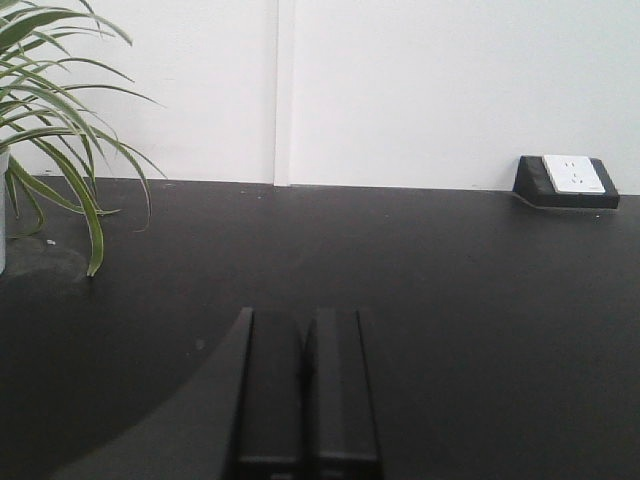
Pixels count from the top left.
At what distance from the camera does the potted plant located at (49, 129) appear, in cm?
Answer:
47.0
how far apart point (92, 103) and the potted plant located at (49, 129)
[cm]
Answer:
36.1
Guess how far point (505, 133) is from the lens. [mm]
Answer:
876
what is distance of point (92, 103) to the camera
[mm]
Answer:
801
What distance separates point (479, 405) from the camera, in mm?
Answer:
364
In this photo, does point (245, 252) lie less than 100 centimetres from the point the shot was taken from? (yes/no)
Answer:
Yes.
